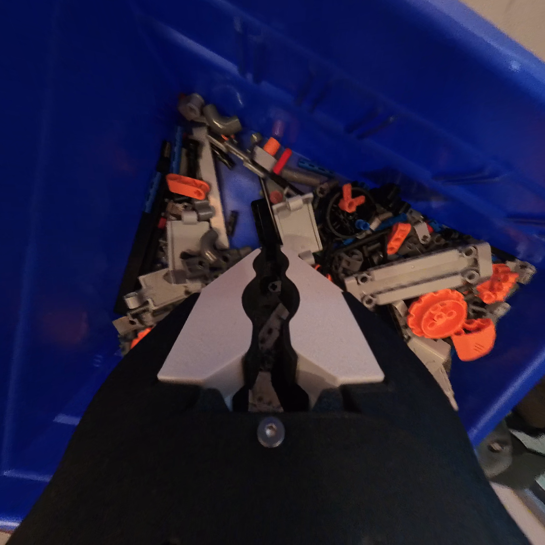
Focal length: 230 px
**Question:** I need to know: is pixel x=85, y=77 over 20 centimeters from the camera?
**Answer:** nope

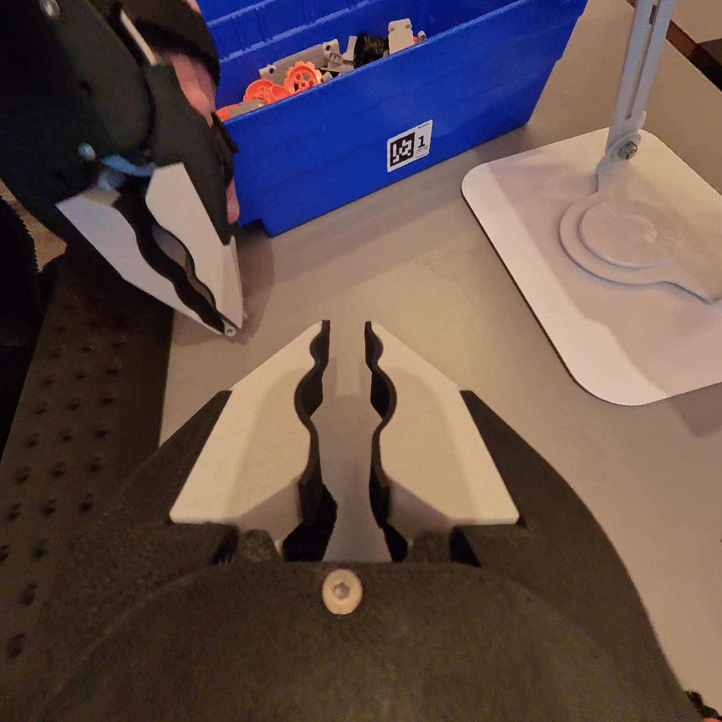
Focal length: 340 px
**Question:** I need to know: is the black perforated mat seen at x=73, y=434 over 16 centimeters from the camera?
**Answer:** yep

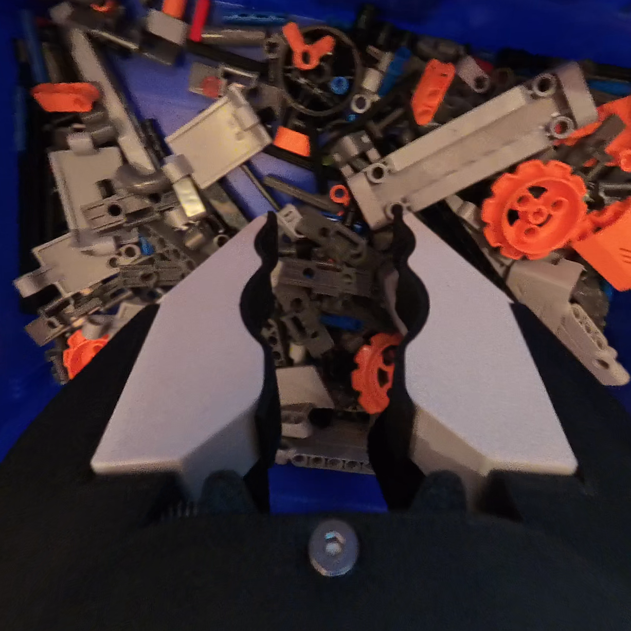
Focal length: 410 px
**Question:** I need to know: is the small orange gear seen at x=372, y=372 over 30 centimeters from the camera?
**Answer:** nope

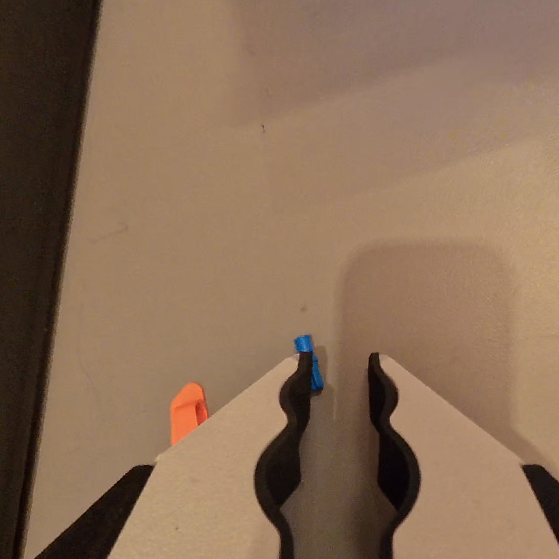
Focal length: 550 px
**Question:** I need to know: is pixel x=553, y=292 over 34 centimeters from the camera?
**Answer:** nope

